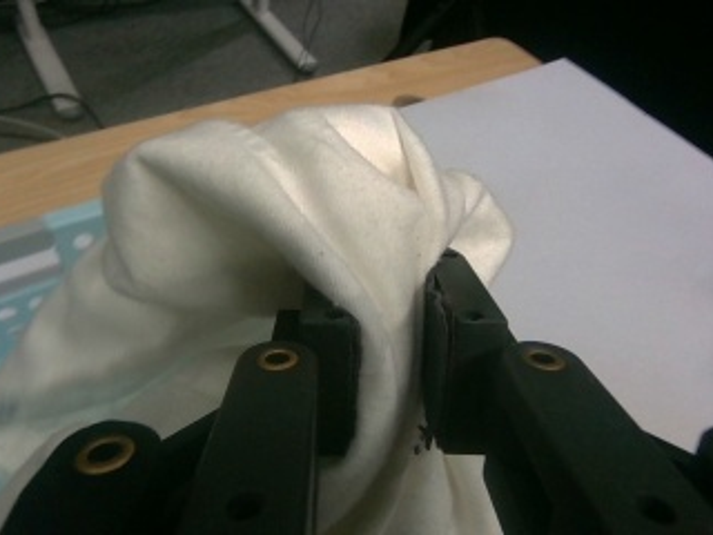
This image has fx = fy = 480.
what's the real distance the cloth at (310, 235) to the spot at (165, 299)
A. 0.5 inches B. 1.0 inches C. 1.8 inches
C
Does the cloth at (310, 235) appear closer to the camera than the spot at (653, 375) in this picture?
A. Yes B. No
A
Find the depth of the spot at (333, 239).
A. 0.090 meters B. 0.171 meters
A
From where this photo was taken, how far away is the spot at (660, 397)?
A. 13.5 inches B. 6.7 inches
A
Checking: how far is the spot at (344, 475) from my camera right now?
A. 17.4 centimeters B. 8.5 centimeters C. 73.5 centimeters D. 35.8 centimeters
B
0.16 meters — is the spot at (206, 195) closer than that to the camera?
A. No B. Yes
B
